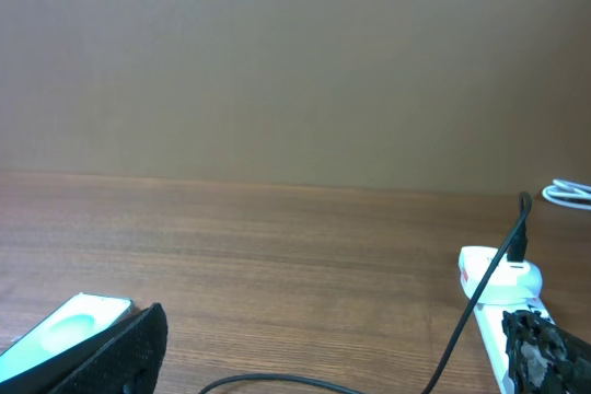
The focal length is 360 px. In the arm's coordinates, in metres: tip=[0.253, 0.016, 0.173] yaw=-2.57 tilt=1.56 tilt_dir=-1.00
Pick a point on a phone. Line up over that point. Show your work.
Phone: pixel (90, 312)
Where the gripper would land: below the picture
Offset right in the picture: about -0.236 m
Offset up in the picture: about 0.189 m
Picture right, in the arm's axes = (cos(yaw), sin(yaw)) = (cos(-2.57), sin(-2.57)) = (-0.841, -0.541)
Picture up, in the arm's axes = (-sin(yaw), cos(yaw)) = (0.541, -0.841)
Move = offset right * picture right + offset up * picture up = -0.236 * (-0.841, -0.541) + 0.189 * (0.541, -0.841) = (0.301, -0.031) m
Goal = tip + move = (0.253, 0.016) + (0.301, -0.031) = (0.554, -0.015) m
Distance to move = sqrt(0.301^2 + (-0.031)^2) = 0.303 m
Lined up before the move (within 0.02 m)? 0.303 >= 0.02, so no
